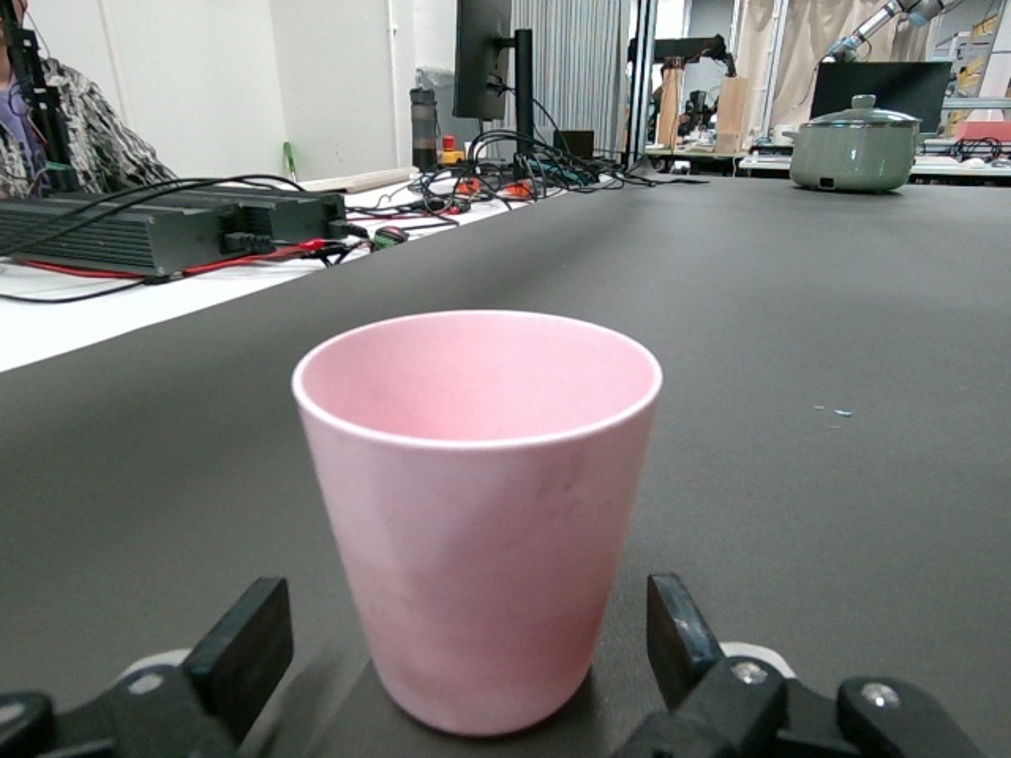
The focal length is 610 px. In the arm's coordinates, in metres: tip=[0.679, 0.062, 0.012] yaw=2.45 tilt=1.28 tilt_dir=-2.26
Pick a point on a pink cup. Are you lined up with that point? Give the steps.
Pink cup: at (485, 529)
Spot straight below the gripper: (473, 638)
Error right in the picture ~ 0.007 m
Error up in the picture ~ -0.041 m (measured in the arm's xy plane; from this camera angle, the point appears above the landing spot)
Picture right, in the arm's axes = (cos(yaw), sin(yaw)) = (cos(2.45), sin(2.45)) = (-0.770, 0.638)
Picture up, in the arm's axes = (-sin(yaw), cos(yaw)) = (-0.638, -0.770)
Move = error right * picture right + error up * picture up = 0.007 * (-0.770, 0.638) + (-0.041) * (-0.638, -0.770) = (0.021, 0.036) m
Goal = tip + move = (0.679, 0.062) + (0.021, 0.036) = (0.700, 0.098) m
Length of the move = sqrt(0.021**2 + 0.036**2) = 0.042 m
Lined up (within 0.02 m)? 0.042 >= 0.02, so no
